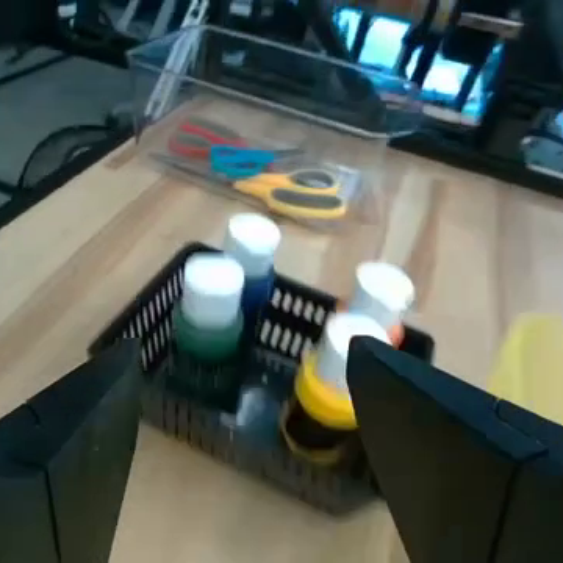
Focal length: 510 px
Distance of the paint bottle at pixel x=316, y=416 from the gripper fingertips? Answer in cm. 12.2
